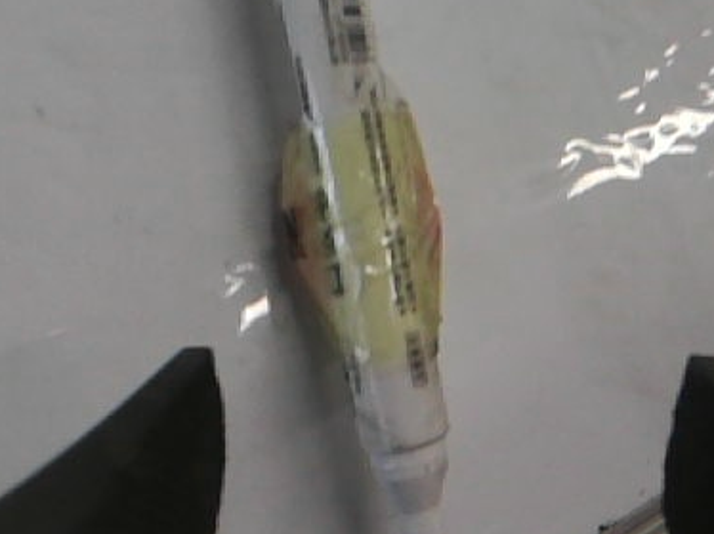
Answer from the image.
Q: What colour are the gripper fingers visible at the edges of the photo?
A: The gripper fingers are black.
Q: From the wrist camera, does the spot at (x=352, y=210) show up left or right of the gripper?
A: left
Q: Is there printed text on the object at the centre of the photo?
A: Yes, there is.
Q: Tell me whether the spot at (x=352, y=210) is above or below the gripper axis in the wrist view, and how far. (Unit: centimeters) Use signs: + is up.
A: 1.0
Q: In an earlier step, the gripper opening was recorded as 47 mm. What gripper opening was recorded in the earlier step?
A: 47 mm.
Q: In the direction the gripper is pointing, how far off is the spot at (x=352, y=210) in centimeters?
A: 4.1
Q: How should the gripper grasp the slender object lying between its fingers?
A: Gently, across its narrow width.
